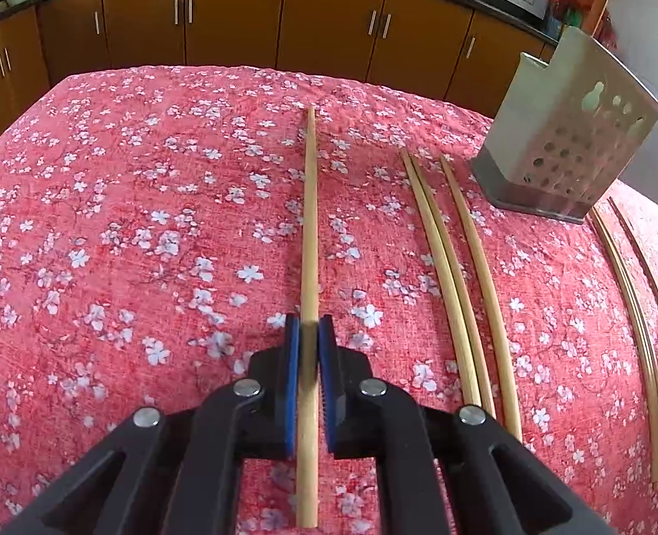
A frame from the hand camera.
(1) From where this photo was taken, how far away is pixel (248, 311)? In millimeters, please. No need to be exact. Leave out the unit.
Solution: 129
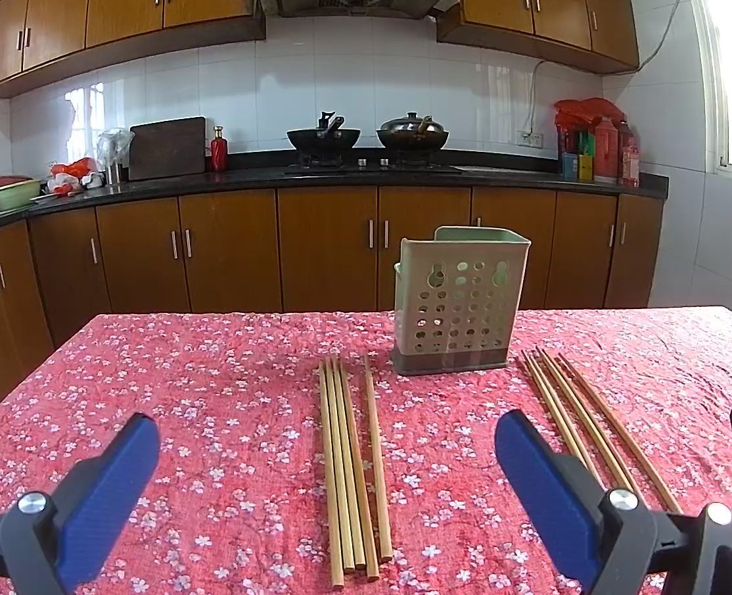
(2) From where this photo was taken, how far away is pixel (285, 56)? In millimeters, please. No need to be exact. Leave out the unit.
Solution: 1705
